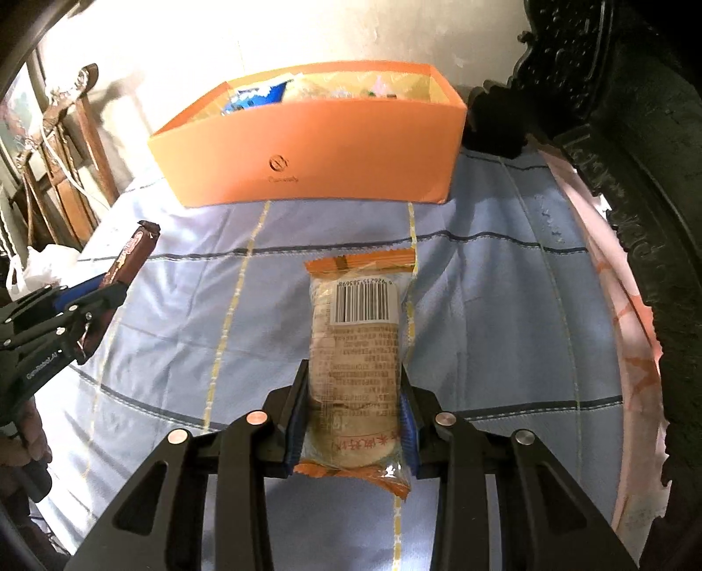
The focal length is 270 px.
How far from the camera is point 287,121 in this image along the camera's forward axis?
20.2 centimetres

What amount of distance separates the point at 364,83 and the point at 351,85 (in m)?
0.020

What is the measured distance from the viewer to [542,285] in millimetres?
217

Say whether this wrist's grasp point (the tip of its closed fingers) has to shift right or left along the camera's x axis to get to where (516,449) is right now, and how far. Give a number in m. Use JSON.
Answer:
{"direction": "right", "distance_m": 0.047}

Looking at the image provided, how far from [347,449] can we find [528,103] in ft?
1.477

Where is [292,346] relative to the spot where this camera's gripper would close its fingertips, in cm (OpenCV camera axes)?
(-4.6, 0.0, 7.1)

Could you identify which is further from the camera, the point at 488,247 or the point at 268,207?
the point at 268,207

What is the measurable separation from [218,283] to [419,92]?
1.279 feet

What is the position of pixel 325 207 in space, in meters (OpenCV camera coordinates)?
(-0.028, -0.096, 0.275)

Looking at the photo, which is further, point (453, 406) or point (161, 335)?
point (161, 335)

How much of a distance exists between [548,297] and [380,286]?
201mm

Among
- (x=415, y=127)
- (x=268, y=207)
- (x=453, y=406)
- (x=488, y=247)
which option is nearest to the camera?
(x=453, y=406)

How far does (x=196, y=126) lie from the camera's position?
198 mm

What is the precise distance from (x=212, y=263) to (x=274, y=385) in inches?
5.66

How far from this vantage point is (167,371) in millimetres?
191

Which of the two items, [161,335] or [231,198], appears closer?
[161,335]

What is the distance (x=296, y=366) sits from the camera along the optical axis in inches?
7.55

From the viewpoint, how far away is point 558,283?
21.7cm

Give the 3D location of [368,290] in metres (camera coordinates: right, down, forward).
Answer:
(0.007, -0.003, 0.114)

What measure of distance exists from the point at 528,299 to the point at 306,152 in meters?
0.252

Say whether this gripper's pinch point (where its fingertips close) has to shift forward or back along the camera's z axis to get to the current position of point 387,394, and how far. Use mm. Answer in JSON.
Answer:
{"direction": "back", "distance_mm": 34}

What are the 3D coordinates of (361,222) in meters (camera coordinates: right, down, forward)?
(0.010, -0.074, 0.261)

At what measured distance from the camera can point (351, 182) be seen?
261 millimetres

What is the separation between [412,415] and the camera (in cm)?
7.9

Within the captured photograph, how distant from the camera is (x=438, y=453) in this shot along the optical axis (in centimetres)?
6.6

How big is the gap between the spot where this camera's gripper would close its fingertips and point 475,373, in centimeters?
10.8

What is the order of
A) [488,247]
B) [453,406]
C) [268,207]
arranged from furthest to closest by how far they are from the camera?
[268,207], [488,247], [453,406]
